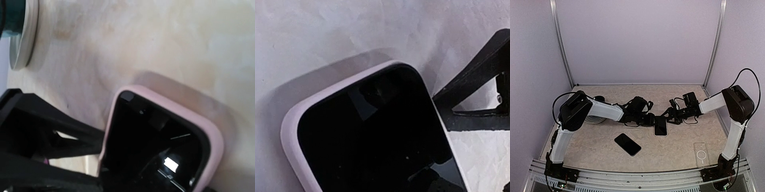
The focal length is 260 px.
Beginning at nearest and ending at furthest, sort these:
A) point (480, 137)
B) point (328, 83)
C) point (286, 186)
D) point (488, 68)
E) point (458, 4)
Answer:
point (286, 186) → point (328, 83) → point (488, 68) → point (480, 137) → point (458, 4)

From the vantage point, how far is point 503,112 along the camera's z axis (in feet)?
0.476

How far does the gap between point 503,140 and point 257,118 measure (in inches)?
7.34

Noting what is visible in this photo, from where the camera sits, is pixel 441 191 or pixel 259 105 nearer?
pixel 259 105

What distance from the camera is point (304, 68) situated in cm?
10.7

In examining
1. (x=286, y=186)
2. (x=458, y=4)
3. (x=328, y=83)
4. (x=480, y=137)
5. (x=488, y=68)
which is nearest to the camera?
(x=286, y=186)

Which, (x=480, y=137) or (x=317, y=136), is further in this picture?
(x=480, y=137)

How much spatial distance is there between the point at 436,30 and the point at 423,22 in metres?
0.012

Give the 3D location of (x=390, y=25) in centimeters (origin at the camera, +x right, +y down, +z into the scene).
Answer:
(0.5, -4.0, 14.6)

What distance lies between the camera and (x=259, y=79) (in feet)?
0.306

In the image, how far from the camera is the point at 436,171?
12.3 centimetres

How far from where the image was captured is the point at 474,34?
0.679ft

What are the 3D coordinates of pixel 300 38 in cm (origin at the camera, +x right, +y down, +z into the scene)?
(-3.6, -2.5, 10.9)

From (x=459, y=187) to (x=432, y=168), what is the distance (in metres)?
0.025

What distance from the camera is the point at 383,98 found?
0.114 metres

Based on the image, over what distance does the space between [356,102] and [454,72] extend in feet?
0.303

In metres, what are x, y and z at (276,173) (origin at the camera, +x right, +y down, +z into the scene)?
(-0.040, 0.029, 0.089)

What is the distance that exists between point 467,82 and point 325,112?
0.259 ft

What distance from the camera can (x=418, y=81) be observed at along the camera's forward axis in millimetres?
130

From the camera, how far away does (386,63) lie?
0.414 ft

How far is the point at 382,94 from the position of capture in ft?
0.374

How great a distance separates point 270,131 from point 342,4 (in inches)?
2.89

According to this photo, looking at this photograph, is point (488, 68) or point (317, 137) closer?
point (317, 137)
